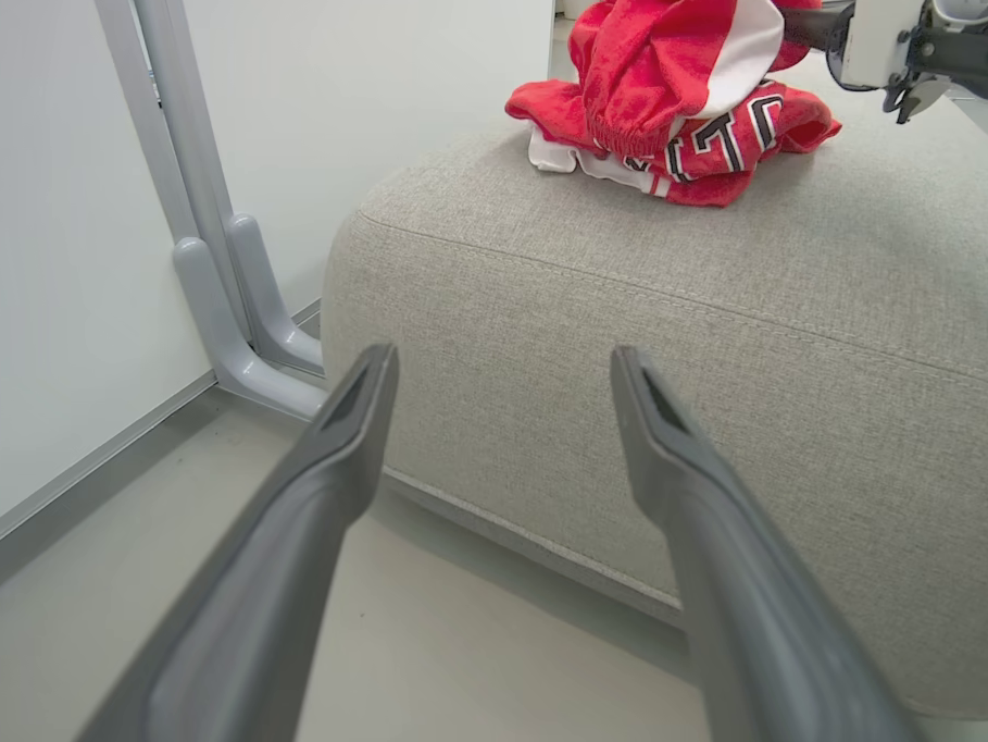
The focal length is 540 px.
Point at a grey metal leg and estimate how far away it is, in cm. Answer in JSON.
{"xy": [249, 375], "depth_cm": 58.7}
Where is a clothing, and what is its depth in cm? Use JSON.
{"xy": [674, 112], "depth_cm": 29.4}
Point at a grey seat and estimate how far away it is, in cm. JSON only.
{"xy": [925, 379], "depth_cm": 24.5}
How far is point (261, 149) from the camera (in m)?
0.580
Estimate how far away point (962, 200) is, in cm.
32.9
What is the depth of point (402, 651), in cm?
42.9
